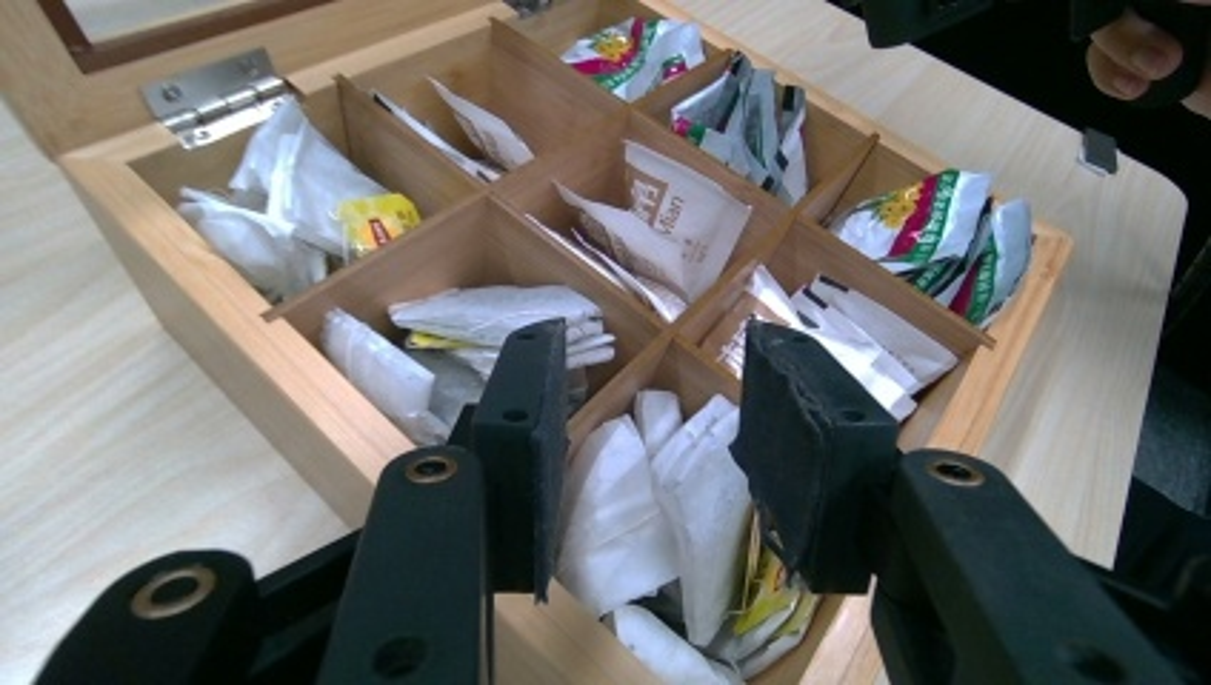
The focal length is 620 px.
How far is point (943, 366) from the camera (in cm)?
19.0
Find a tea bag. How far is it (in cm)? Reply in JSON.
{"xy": [615, 549], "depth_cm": 14.1}
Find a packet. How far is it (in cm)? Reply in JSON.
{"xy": [641, 49], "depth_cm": 27.0}
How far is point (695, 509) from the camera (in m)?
0.134
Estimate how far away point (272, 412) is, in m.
0.164
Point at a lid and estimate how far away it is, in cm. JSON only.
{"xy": [78, 104], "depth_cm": 16.4}
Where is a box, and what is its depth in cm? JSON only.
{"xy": [489, 49], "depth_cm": 24.3}
